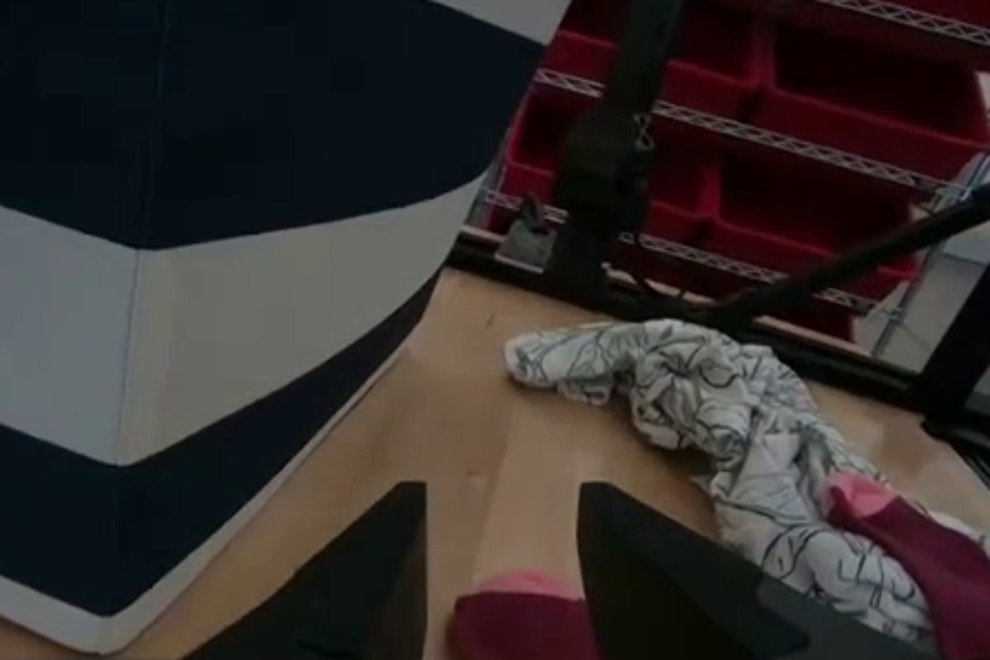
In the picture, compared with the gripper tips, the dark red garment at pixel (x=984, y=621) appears lower.
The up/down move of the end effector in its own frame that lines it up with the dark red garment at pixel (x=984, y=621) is 6 in down.
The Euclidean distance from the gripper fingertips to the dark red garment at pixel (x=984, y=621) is 13 in.
